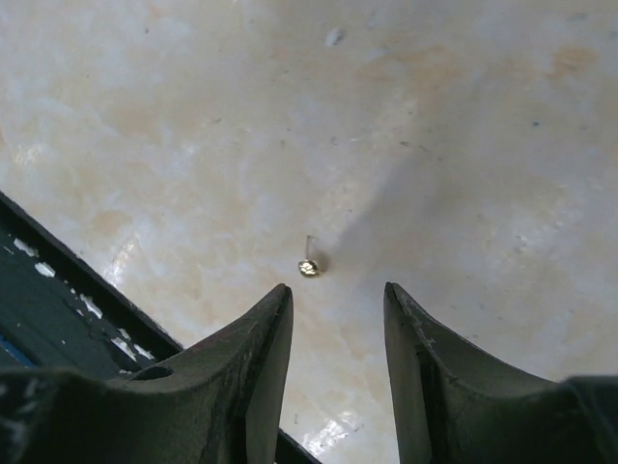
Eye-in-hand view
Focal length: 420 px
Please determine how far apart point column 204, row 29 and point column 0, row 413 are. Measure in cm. 17.4
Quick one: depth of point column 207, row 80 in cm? 18.2
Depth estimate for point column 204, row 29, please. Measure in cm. 17.7
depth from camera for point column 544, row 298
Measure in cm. 15.9
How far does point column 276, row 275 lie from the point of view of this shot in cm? 19.5
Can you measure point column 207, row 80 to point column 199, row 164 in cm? 3.6
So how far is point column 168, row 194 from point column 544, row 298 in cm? 17.1
